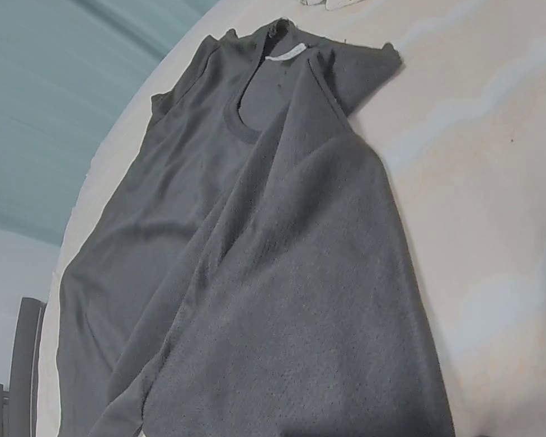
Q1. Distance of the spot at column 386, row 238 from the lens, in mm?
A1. 98 mm

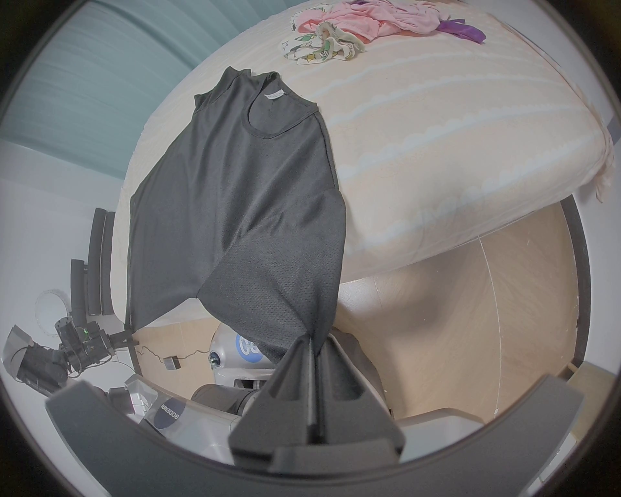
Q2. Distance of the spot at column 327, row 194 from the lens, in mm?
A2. 156 mm

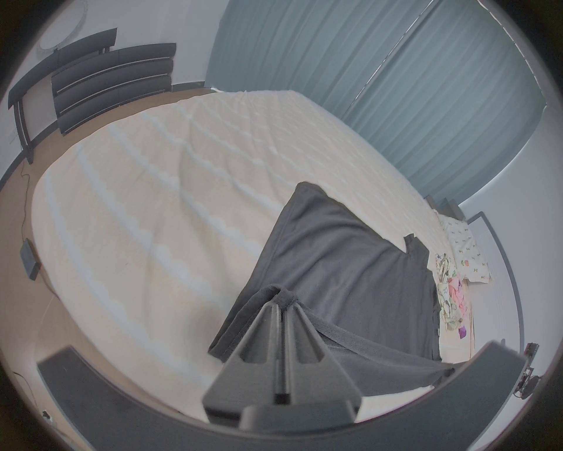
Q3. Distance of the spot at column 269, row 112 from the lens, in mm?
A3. 460 mm

